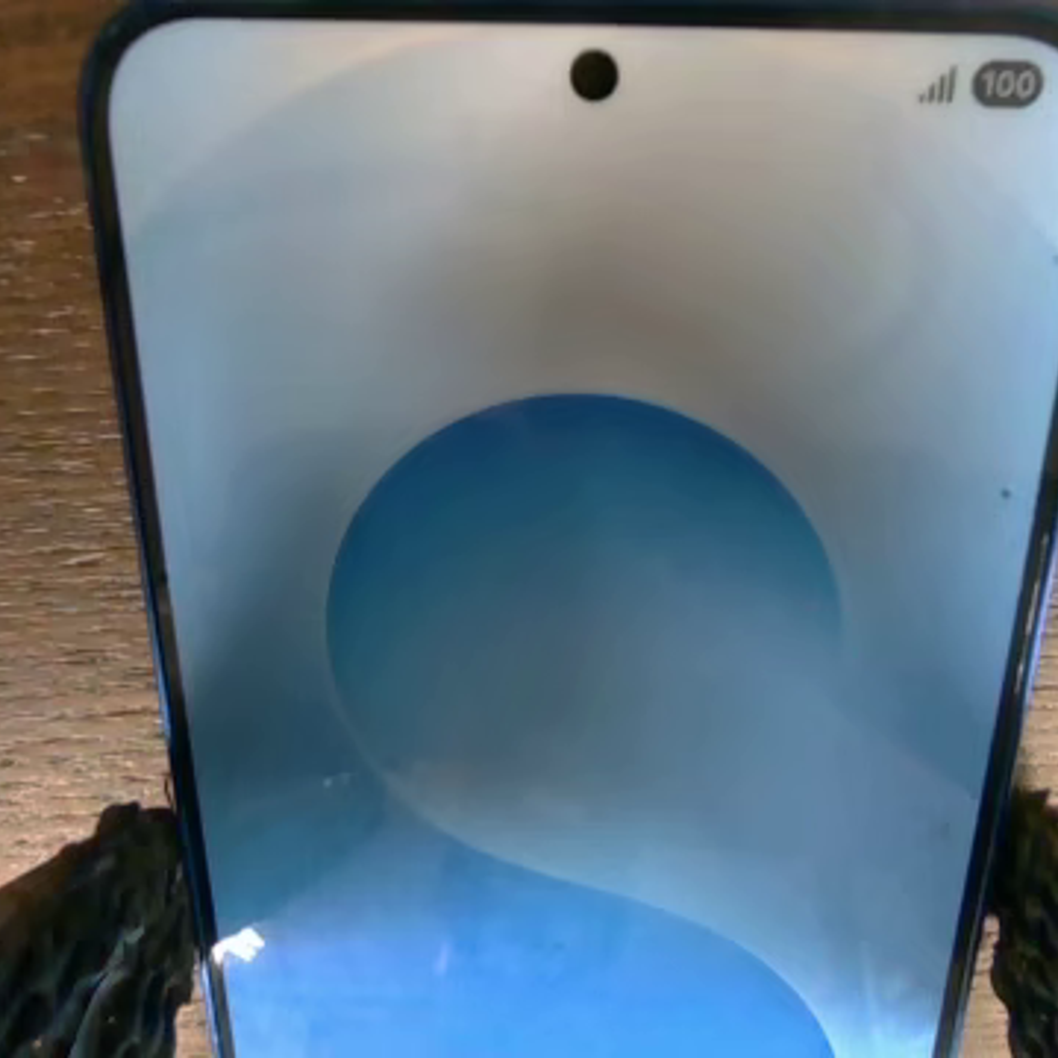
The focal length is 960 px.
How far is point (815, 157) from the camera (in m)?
0.07
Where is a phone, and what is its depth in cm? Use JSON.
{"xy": [606, 283], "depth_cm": 7.2}
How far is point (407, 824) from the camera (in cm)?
8.7
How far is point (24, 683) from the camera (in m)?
0.10
